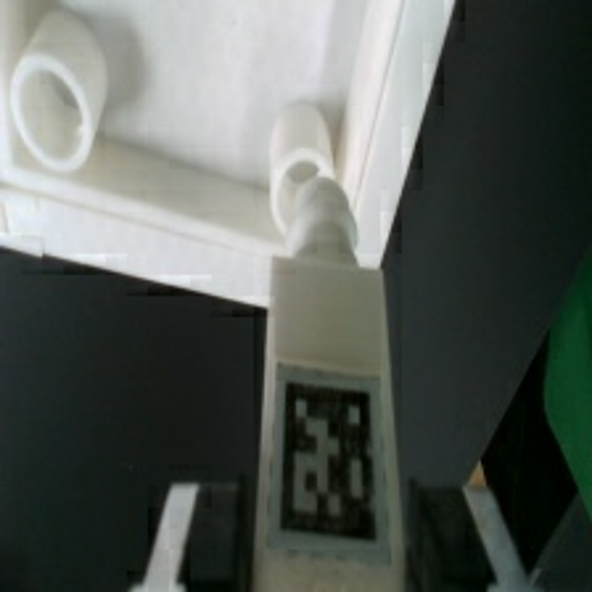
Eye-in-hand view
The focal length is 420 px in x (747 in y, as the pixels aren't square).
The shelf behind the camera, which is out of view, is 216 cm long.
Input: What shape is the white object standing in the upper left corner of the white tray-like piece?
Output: It is a hollow cylinder, like a short tube.
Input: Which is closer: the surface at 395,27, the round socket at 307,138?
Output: The surface at 395,27
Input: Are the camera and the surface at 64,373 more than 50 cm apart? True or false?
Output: False
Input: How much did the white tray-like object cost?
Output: Can't tell from the photo.
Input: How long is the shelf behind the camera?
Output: 216 cm
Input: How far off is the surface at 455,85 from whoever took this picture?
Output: 21.9 cm
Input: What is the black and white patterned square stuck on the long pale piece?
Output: It is a printed square marker, like the coded tags that cameras can read.
